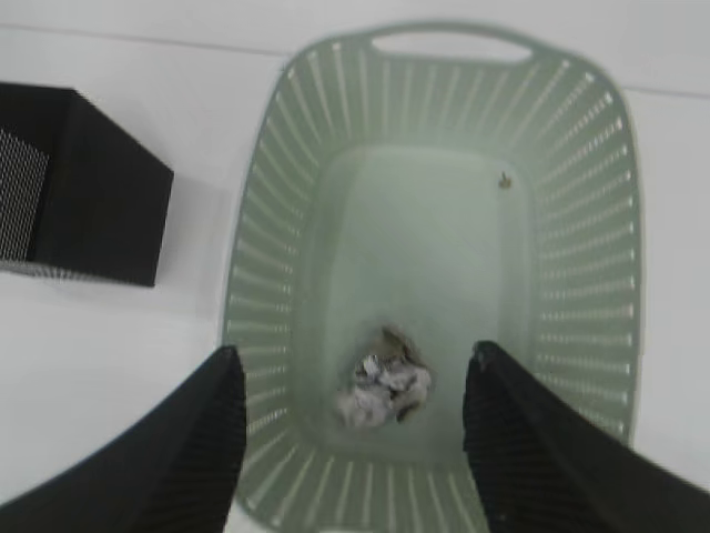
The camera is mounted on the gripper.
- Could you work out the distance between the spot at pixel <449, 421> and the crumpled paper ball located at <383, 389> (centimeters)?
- about 3.8 centimeters
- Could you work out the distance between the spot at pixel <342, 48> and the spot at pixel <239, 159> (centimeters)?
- about 11.1 centimeters
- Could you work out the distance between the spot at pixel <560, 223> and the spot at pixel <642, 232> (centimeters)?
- about 6.3 centimeters
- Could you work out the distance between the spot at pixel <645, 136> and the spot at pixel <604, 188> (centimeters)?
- about 9.8 centimeters
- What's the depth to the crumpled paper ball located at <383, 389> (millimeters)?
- about 282 millimeters
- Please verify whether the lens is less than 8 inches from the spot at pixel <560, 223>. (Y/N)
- N
